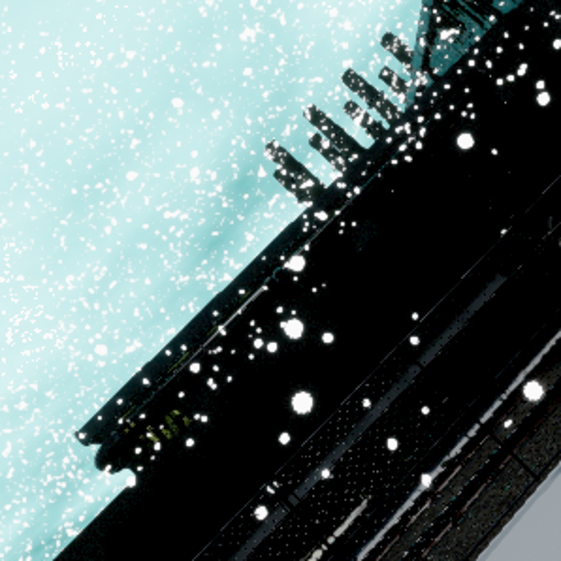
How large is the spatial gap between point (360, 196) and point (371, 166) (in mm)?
2387

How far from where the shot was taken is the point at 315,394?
12144mm

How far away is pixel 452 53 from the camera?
127 feet

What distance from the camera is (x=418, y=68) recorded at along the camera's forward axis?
41483 mm

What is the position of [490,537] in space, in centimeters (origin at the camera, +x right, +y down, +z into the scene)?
(232, 279, 636)

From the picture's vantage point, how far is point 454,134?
2280cm

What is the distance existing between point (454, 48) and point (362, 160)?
13.7 meters

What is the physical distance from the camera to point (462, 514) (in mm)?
7268

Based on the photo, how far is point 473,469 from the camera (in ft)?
29.0

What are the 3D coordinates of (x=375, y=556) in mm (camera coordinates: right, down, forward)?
(1549, 4307, 9370)

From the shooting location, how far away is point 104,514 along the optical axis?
12.3 meters

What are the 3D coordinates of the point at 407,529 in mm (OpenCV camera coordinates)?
(2029, 3862, 9226)

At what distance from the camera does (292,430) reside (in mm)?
12068

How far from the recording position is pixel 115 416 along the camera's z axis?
30105mm

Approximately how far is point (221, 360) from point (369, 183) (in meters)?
11.5
